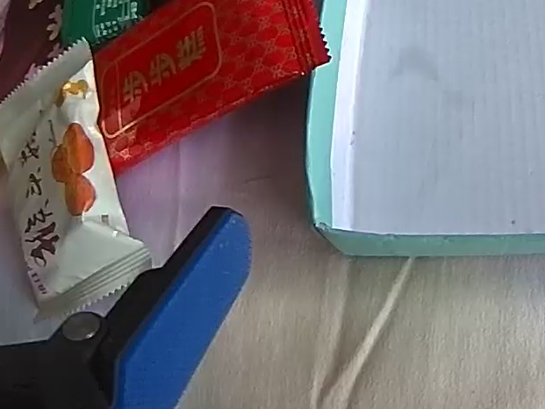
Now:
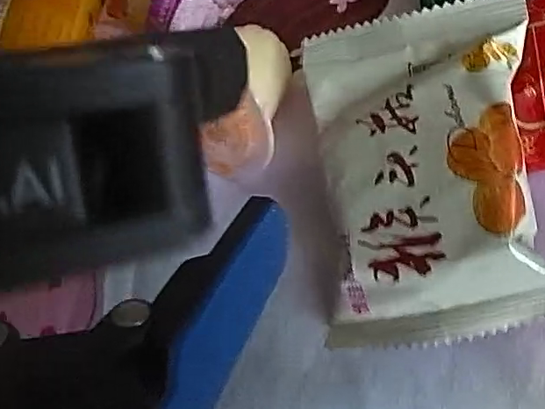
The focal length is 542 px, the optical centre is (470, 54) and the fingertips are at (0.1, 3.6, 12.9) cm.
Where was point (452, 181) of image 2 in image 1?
[55, 185]
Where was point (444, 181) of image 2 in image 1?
[52, 186]
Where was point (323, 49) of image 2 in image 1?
[0, 116]
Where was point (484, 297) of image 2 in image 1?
[100, 267]
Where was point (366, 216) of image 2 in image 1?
[25, 221]
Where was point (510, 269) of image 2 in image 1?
[96, 240]
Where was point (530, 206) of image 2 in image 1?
[107, 193]
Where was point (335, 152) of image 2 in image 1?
[12, 182]
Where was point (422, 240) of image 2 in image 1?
[48, 229]
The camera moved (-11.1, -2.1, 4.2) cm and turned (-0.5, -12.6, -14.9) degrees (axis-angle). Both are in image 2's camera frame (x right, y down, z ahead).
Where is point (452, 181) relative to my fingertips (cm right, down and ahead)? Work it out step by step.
In image 1: (55, 185)
Lens distortion: too large to triangulate
Depth by eye ≈ 12.7 cm
Right of the camera = (x − centre x) × depth ÷ focal length = (452 − 470) × 12.7 ÷ 542 = -0.4 cm
Down from the camera = (y − centre y) × depth ÷ focal length = (181 − 54) × 12.7 ÷ 542 = 3.0 cm
From the fingertips = (right, down, depth) − fingertips = (-0.4, 3.0, 12.7) − (0.1, 3.6, 12.9) = (-0.5, -0.6, -0.2) cm
Between the fingers? yes
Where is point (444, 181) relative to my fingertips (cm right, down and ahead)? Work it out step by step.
In image 1: (52, 186)
Lens distortion: too large to triangulate
Depth by eye ≈ 12.8 cm
Right of the camera = (x − centre x) × depth ÷ focal length = (444 − 470) × 12.8 ÷ 542 = -0.6 cm
Down from the camera = (y − centre y) × depth ÷ focal length = (181 − 54) × 12.8 ÷ 542 = 3.0 cm
From the fingertips = (right, down, depth) − fingertips = (-0.6, 3.0, 12.8) − (0.1, 3.6, 12.9) = (-0.7, -0.6, -0.1) cm
Between the fingers? yes
